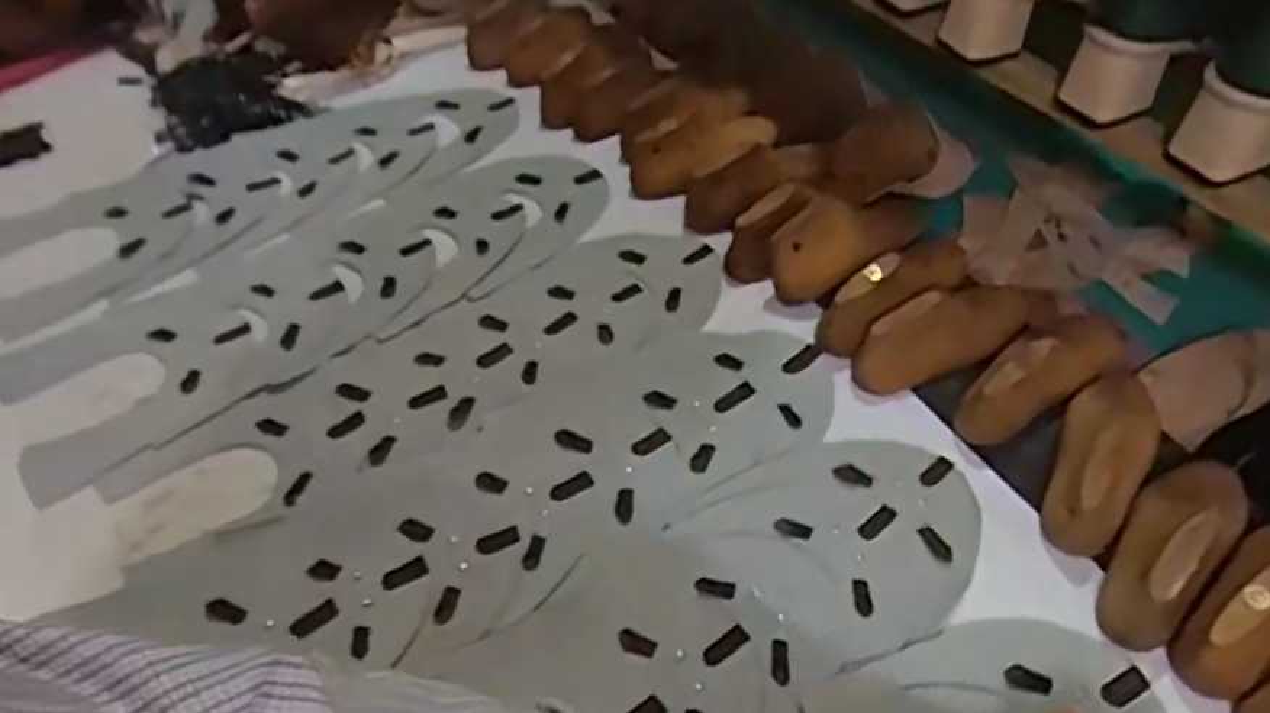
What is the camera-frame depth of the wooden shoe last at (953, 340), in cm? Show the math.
Opposite edges: (851, 377), (1054, 298)
Physical size across the view ≈ 14.4 cm
Size in pixels = √((1054 − 851)² + (377 − 298)²) = 218 px
Focal length ≈ 930 px
Depth = focal length × physical size / size in pixels = 930 × 14.4 / 218 = 61.4 cm
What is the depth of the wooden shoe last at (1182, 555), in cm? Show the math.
Opposite edges: (1224, 464), (1107, 637)
Physical size across the view ≈ 11.3 cm
Size in pixels = √((1224 − 1107)² + (637 − 464)²) = 209 px
Depth = focal length × physical size / size in pixels = 930 × 11.3 / 209 = 50.3 cm
